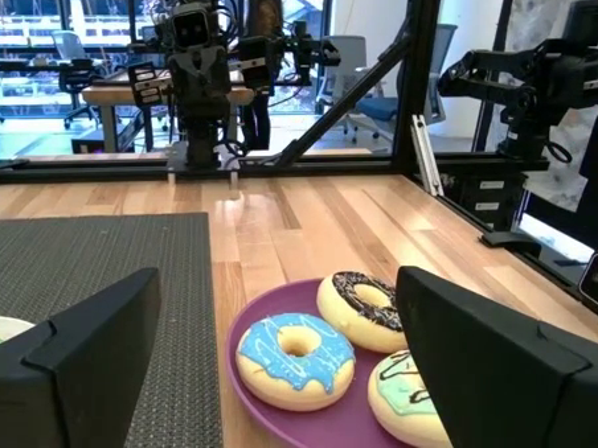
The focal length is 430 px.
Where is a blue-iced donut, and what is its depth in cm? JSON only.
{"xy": [294, 350], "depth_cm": 30.2}
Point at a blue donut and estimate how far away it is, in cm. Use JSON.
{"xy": [316, 366], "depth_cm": 28.1}
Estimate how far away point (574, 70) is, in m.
0.700
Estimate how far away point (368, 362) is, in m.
0.314
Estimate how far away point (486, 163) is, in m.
0.775
